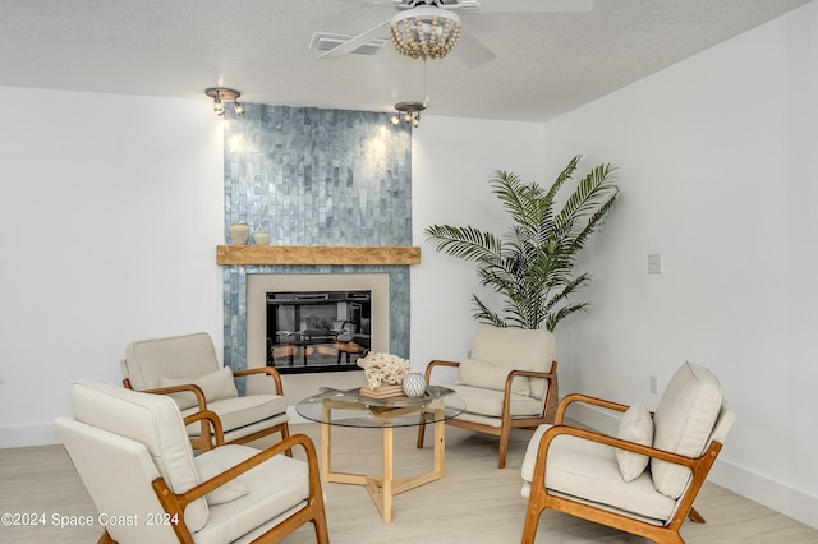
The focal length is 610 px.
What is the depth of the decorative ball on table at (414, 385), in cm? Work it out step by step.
Edge pixels: (414, 371), (414, 398)
True size ≈ 15.6 cm
Size in pixels = 398 - 371 = 27 px
Distance from the camera = focal length × true size / size in pixels = 610 × 15.6 / 27 = 352.4 cm
